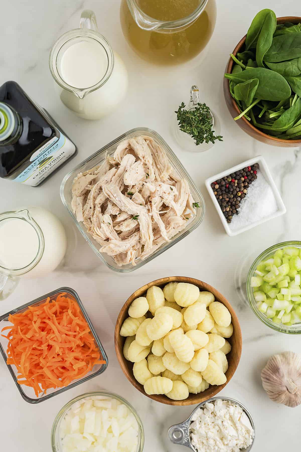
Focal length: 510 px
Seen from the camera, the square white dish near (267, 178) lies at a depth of 24.1 in.
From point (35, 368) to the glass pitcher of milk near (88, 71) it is 12.6 in.
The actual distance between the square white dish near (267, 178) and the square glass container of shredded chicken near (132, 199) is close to 7.1 in.
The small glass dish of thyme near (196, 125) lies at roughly 22.2 in from the camera.
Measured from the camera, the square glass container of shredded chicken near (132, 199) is 20.9 in away.
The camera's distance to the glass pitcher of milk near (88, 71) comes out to 20.5 in.
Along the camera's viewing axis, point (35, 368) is 21.5 in out.
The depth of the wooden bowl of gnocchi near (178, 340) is 20.9 in.
